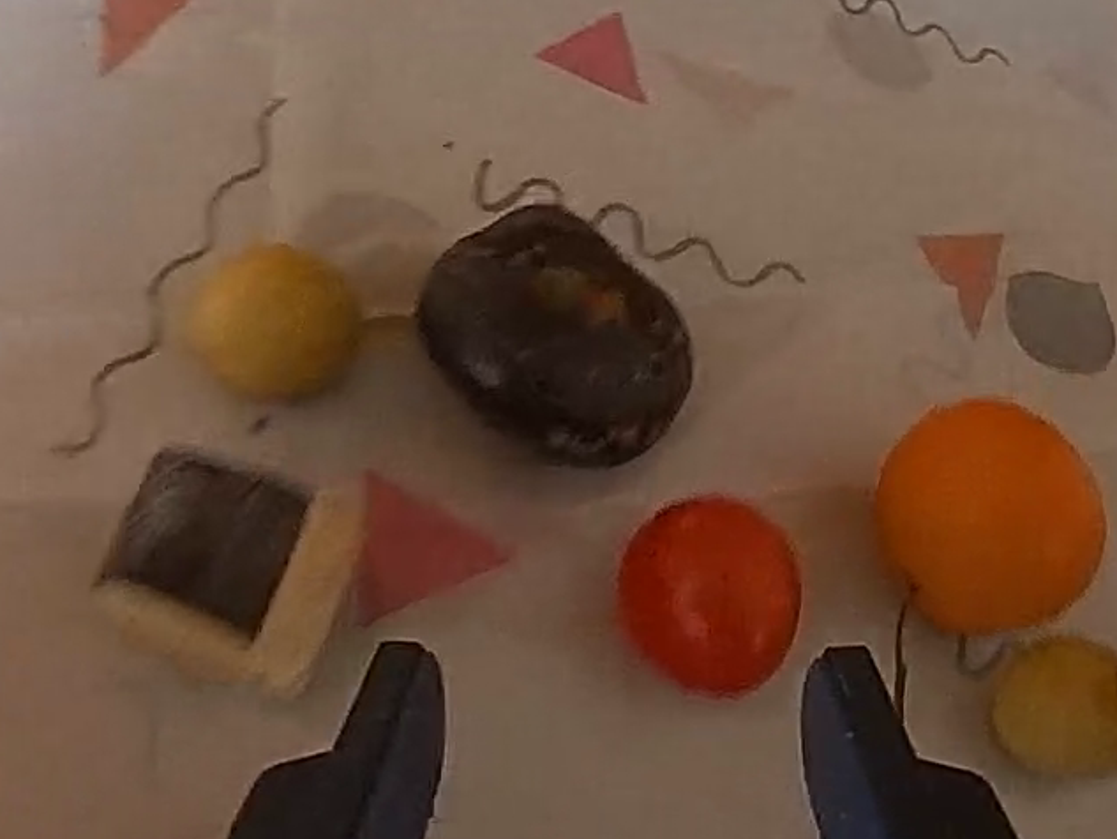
will need to grip the smaller yellowish round fruit seen at column 277, row 324, how wide is it
2.6 cm
What's the distance to the bright orange round fruit seen at column 983, row 507 from the camera position?
16.5 cm
